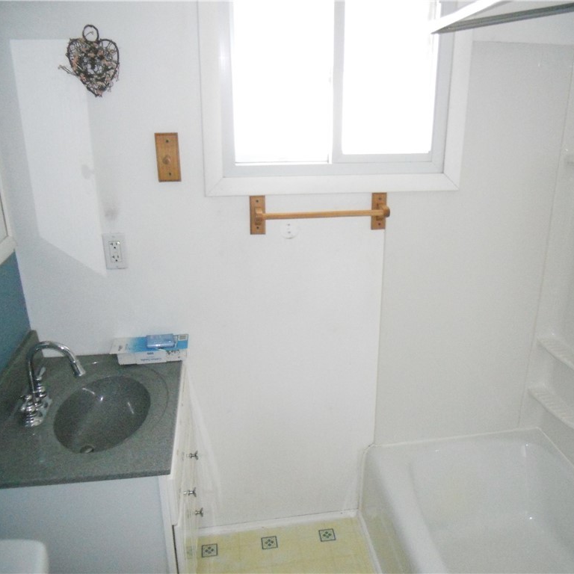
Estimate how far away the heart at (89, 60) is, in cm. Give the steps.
Edge pixels: (68, 40), (117, 79)
Physical span ≈ 17.6 cm
Span in pixels = √((117 − 68)² + (79 − 40)²) = 63 px
Focal length ≈ 600 px
Depth = focal length × physical span / span in pixels = 600 × 17.6 / 63 = 167.6 cm
